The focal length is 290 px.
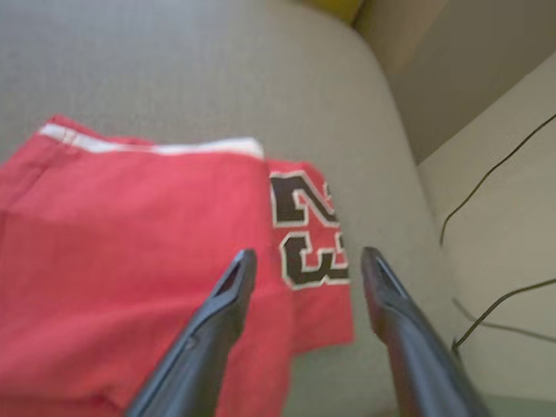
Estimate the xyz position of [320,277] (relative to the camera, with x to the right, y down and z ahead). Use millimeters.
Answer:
(40, 65, 259)

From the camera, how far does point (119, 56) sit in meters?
0.350

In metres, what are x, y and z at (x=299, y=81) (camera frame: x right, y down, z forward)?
(0.032, -0.183, 0.424)

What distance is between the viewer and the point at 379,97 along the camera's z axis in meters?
0.473

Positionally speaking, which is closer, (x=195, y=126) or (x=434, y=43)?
(x=195, y=126)

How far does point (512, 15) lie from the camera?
357 mm

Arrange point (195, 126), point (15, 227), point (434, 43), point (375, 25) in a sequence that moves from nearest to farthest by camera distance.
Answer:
1. point (15, 227)
2. point (195, 126)
3. point (434, 43)
4. point (375, 25)

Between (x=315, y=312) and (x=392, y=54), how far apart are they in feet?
1.554

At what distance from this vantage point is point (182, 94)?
1.118ft

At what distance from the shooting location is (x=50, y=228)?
0.658 ft

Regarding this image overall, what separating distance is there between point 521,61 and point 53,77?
62.3cm

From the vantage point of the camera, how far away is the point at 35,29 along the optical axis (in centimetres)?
34.5

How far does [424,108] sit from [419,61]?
85 mm

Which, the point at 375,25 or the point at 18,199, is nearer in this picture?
the point at 18,199

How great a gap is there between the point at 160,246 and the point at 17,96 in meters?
0.213

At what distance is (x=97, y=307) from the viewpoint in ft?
0.622

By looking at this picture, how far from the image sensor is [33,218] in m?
0.200
